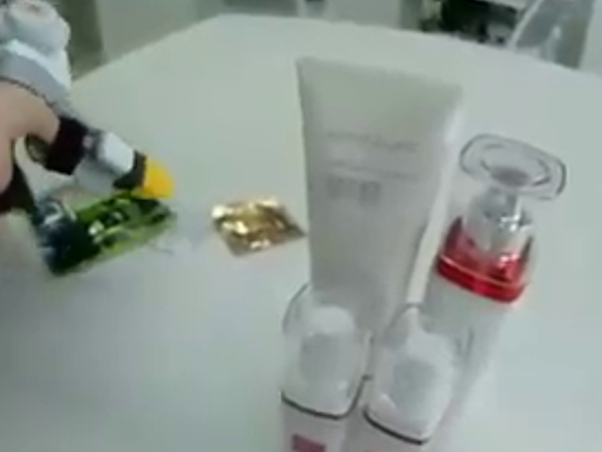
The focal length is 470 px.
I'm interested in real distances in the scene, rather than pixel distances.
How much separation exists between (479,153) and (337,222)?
0.206 ft

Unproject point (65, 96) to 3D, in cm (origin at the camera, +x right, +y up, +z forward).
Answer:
(-16.4, 9.4, 29.2)

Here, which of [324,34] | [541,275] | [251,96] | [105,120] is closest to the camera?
[541,275]

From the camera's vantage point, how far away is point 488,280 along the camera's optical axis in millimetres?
161

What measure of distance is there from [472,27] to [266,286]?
127.19 inches

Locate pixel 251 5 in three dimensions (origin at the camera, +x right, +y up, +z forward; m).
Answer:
(-0.230, 1.026, 2.003)

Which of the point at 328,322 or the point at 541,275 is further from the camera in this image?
the point at 541,275

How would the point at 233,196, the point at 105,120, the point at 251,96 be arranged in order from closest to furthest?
the point at 233,196, the point at 105,120, the point at 251,96

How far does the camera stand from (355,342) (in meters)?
0.157

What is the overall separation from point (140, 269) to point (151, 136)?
0.250 meters

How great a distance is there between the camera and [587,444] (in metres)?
0.226

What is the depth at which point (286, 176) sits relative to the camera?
1.538ft

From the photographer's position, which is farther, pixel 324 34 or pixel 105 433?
pixel 324 34

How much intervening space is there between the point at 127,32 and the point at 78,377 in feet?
9.402

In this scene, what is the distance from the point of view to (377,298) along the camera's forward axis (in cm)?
20.1

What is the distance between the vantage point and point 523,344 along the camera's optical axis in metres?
0.294

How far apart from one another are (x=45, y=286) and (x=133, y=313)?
0.090m

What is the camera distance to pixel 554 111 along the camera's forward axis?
67.7 cm

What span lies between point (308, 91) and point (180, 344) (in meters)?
0.194

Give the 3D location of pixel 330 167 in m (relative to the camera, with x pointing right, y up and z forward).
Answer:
(0.011, 0.023, 0.179)

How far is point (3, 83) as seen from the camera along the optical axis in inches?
9.26

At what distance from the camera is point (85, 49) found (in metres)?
3.088

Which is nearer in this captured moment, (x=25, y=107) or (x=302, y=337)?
(x=302, y=337)
